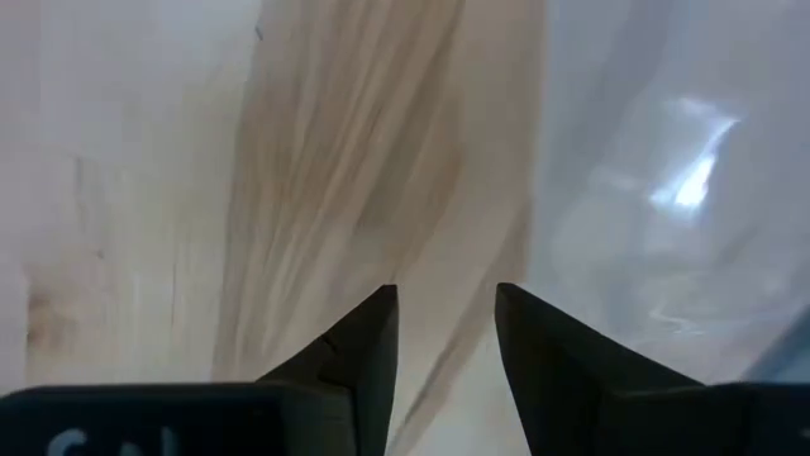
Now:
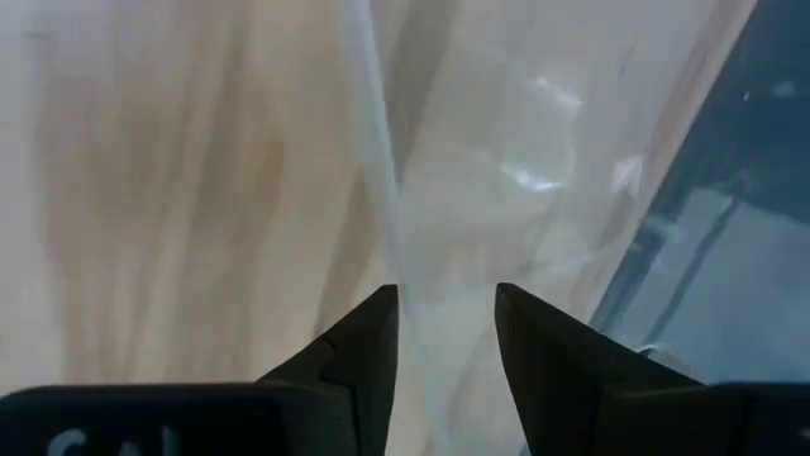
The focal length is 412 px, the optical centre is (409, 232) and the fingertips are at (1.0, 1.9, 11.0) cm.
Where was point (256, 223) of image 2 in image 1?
[416, 235]
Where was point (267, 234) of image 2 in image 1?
[425, 248]
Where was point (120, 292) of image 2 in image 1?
[276, 289]
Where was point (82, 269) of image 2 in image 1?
[249, 265]
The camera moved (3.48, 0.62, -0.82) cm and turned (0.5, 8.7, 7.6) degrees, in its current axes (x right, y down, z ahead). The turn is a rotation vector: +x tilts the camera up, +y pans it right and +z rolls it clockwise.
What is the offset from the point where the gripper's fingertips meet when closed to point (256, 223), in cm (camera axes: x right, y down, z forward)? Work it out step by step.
Same point in image 1: (416, 235)
Lens distortion: small
With the camera's turn undone = (416, 235) rotated by (-0.5, -8.7, -7.6) degrees = (354, 242)
Disparity in x = 354 - 256 = 98 px
Pixels from centre = 354 - 409 = -55 px
Depth = (focal length · move right - pixels from centre · move ahead) / disparity = (412 · 3.48 - (-55) · (-0.82)) / 98 = (1433.76 - 45.1) / 98 = 1388.66 / 98 = 14.2 cm
Right of the camera = (x - centre x) · depth / focal length = (256 - 409) · 14.2 / 412 = -5.3 cm
Down from the camera = (y - centre y) · depth / focal length = (223 - 232) · 14.2 / 412 = -0.3 cm
Offset = (right, down, depth) - fingertips = (-5.3, -0.3, 14.2) - (1.0, 1.9, 11.0) = (-6.3, -2.2, 3.2) cm
Between the fingers? no
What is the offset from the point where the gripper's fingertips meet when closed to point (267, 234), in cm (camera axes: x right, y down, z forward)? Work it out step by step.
Same point in image 1: (425, 248)
Lens distortion: small
With the camera's turn undone = (425, 248) rotated by (-0.5, -8.7, -7.6) degrees = (365, 254)
Disparity in x = 365 - 267 = 98 px
Pixels from centre = 365 - 409 = -44 px
Depth = (focal length · move right - pixels from centre · move ahead) / disparity = (412 · 3.48 - (-44) · (-0.82)) / 98 = (1433.76 - 36.08) / 98 = 1397.68 / 98 = 14.3 cm
Right of the camera = (x - centre x) · depth / focal length = (267 - 409) · 14.3 / 412 = -4.9 cm
Down from the camera = (y - centre y) · depth / focal length = (234 - 232) · 14.3 / 412 = 0.1 cm
Offset = (right, down, depth) - fingertips = (-4.9, 0.1, 14.3) - (1.0, 1.9, 11.0) = (-5.9, -1.8, 3.3) cm
Between the fingers? no
